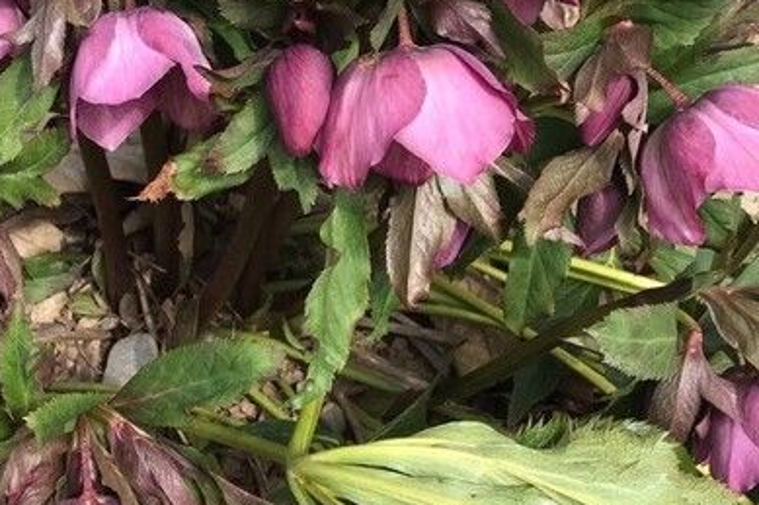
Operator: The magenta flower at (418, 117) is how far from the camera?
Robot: 24.2 inches
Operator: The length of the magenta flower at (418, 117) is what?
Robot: 2.1 inches
